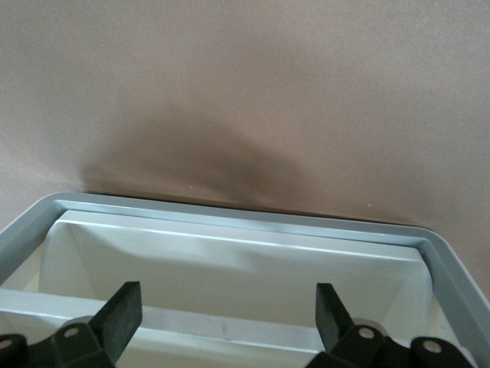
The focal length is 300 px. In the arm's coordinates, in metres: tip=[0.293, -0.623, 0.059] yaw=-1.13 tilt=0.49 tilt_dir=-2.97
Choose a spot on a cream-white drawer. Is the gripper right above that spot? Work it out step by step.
Cream-white drawer: at (230, 219)
Going straight down, the gripper lands at: (228, 299)
Error right in the picture ~ -0.008 m
Error up in the picture ~ 0.014 m
Picture right, in the arm's axes = (cos(yaw), sin(yaw)) = (cos(-1.13), sin(-1.13)) = (0.427, -0.904)
Picture up, in the arm's axes = (-sin(yaw), cos(yaw)) = (0.904, 0.427)
Move = error right * picture right + error up * picture up = -0.008 * (0.427, -0.904) + 0.014 * (0.904, 0.427) = (0.009, 0.013) m
Goal = tip + move = (0.293, -0.623) + (0.009, 0.013) = (0.302, -0.610) m
Distance to move = sqrt(0.009**2 + 0.013**2) = 0.016 m
Lined up (within 0.02 m)? 0.016 < 0.02, so yes
